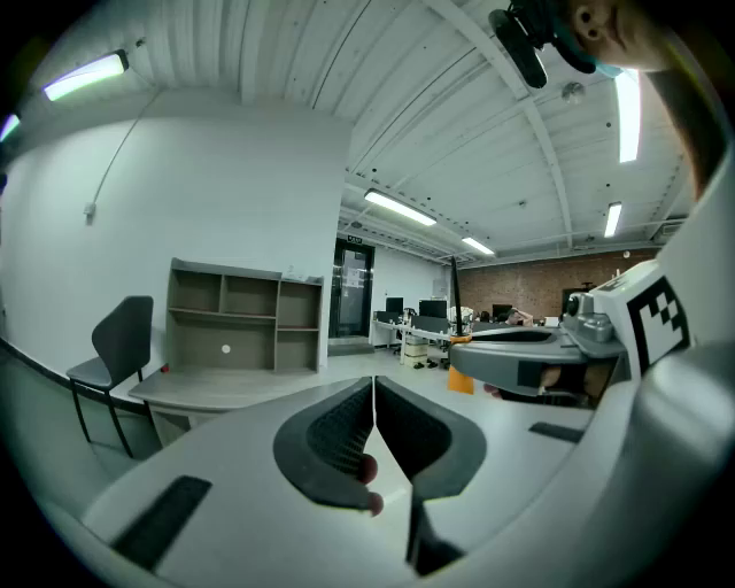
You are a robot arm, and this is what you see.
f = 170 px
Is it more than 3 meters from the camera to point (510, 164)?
no

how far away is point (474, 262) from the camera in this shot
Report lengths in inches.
190.1 inches

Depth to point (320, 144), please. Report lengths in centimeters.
114.0 centimeters

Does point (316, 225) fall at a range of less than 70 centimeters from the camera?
no

